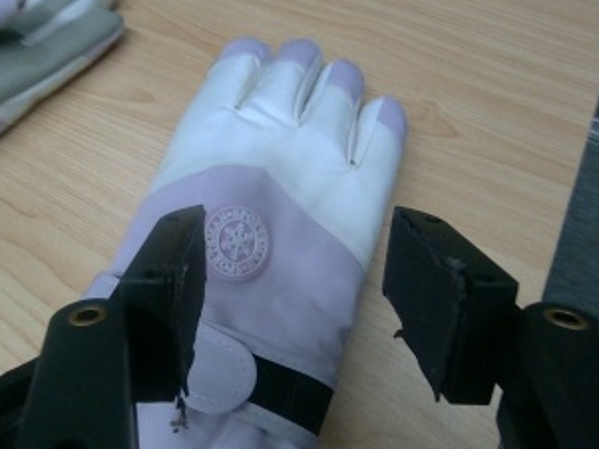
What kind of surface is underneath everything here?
A light wood-grain surface
Compute the norm of the vector from the spot at <319, 42> to the spot at <490, 269>. Measure in mm. Digits only.
238
Any idea how far the round snowflake badge near <237, 245> is from the spot at <277, 116>, in mm? Digits only.
67
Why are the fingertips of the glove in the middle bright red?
The fingertips aren't red; they are light purple.
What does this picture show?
A white and light purple glove with a round emblem and a wrist strap lies between the black jaws of a gripper, with part of another item at the upper left.
Does the camera see the spot at <319, 42> from a shorter distance than the round snowflake badge near <237, 245>?
no
What's the depth to the spot at <138, 318>, in mm? Digits only.
70
